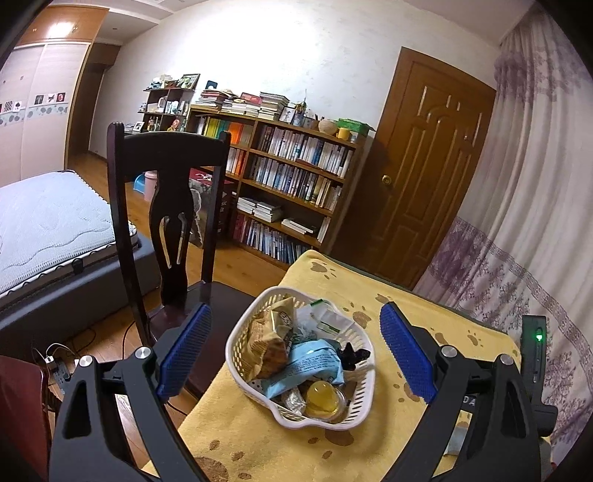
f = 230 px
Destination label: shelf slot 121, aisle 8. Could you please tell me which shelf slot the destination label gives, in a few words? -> Shelf slot 121
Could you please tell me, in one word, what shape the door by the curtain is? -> Rectangular
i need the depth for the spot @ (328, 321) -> 0.261 m.
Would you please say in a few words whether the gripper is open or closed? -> The gripper is open.
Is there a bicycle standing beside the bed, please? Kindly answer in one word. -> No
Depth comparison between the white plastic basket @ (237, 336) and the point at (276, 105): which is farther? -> The point at (276, 105).
